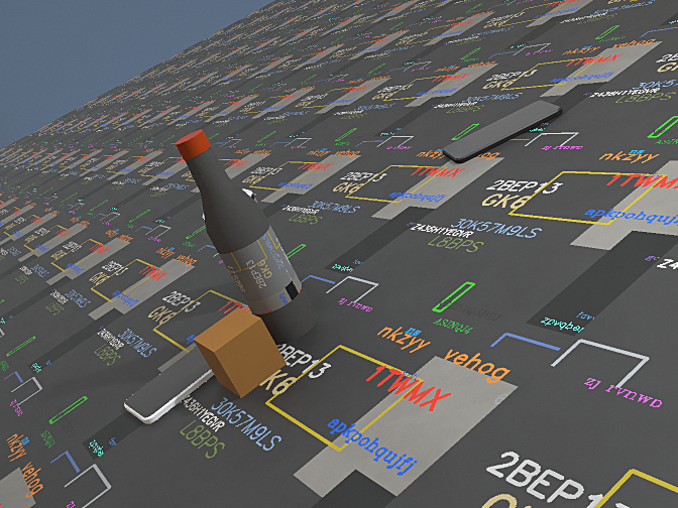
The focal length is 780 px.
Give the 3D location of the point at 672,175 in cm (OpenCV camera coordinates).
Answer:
(32.3, -7.6, 76.2)

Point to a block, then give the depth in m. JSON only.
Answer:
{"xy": [240, 352], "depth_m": 0.738}

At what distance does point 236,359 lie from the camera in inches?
28.99

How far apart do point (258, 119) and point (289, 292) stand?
1.218 m

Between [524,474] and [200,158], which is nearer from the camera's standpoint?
[524,474]

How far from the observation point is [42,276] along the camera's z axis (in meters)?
1.499

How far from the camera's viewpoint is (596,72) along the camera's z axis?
1.129 metres

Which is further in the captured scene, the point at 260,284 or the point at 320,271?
the point at 320,271

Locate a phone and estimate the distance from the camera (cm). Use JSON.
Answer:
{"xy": [501, 131], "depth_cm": 105.8}

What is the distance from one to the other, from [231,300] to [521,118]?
0.466 meters

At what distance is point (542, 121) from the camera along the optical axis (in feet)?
3.407

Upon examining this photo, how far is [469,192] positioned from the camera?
3.101 feet

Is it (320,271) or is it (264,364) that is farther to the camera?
(320,271)

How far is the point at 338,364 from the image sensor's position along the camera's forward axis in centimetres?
72.2

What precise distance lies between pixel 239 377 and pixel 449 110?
2.312 ft

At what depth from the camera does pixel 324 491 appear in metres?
0.571

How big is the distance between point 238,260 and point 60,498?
0.924 ft

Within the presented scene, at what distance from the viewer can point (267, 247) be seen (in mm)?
771

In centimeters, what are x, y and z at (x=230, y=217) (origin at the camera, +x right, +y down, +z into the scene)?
(-10.5, -3.6, 75.0)

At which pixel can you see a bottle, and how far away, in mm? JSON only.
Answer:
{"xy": [248, 245], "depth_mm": 760}
